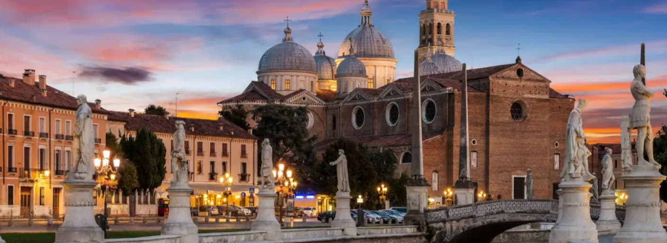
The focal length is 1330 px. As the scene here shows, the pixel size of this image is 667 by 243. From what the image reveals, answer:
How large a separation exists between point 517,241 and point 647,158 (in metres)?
45.3

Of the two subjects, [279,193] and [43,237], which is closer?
[43,237]

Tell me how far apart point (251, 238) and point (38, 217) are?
31.0 m

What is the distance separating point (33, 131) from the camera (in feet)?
256

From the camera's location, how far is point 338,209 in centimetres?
5239

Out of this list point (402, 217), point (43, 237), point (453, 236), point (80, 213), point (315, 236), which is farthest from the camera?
point (402, 217)

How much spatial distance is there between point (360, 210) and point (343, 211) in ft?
26.6

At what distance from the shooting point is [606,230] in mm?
41611

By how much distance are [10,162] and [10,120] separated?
2371 millimetres

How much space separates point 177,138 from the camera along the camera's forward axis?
1463 inches

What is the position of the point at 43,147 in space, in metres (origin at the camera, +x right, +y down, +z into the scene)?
(-17.13, 1.54, 79.42)

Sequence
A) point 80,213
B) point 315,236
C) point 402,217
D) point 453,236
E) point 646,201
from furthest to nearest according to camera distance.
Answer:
point 402,217 > point 453,236 > point 315,236 > point 80,213 > point 646,201

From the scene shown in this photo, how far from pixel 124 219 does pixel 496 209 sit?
22186 millimetres

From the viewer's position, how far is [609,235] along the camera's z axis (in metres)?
41.2

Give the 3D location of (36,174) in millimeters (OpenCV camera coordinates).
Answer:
(-17148, 3082, 77735)

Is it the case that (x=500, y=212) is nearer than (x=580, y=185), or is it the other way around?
(x=580, y=185)

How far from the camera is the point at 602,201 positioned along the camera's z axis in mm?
42730

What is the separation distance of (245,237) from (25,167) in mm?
37702

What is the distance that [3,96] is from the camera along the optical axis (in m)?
73.4

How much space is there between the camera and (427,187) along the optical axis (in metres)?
62.8

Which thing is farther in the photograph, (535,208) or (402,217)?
(402,217)

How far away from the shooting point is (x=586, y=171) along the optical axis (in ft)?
109

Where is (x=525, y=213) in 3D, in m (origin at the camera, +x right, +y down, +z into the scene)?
(8.22, 3.94, 57.01)
